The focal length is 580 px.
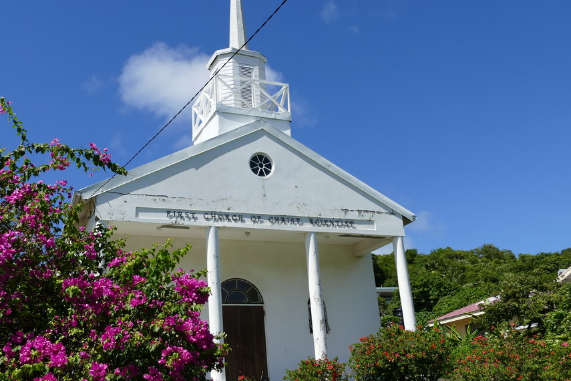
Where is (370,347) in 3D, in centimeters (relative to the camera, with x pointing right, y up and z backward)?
(185, -345, -1310)

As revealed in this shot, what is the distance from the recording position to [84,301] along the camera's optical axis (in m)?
4.82

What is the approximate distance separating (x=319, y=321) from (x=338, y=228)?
8.67 ft

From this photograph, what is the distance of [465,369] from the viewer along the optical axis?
12.2 metres

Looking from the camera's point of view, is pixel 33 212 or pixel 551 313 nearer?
pixel 33 212

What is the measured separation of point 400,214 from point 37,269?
13.2 metres

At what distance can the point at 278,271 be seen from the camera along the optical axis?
17336 millimetres

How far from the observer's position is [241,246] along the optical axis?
1699 centimetres

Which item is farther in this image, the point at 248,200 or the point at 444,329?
the point at 444,329

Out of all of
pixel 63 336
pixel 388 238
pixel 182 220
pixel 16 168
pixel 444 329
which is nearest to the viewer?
pixel 63 336

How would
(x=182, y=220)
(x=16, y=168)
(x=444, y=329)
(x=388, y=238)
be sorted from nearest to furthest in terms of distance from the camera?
(x=16, y=168) → (x=182, y=220) → (x=388, y=238) → (x=444, y=329)

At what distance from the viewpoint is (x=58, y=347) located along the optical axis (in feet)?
14.1

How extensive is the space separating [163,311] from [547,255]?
2339 inches

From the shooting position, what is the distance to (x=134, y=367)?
15.0ft

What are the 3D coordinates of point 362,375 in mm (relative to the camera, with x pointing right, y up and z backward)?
(1687, -4061, -13078)

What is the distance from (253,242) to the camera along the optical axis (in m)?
17.1

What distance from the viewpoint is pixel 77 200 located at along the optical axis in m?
13.6

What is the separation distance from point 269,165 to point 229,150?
48.6 inches

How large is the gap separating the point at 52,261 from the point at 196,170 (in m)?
9.61

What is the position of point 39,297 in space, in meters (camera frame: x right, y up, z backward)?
(-2.19, -0.95, -5.04)

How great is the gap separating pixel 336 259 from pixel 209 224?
5.36 meters

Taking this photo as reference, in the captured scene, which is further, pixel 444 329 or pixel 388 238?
pixel 444 329

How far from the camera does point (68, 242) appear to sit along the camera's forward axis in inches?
215
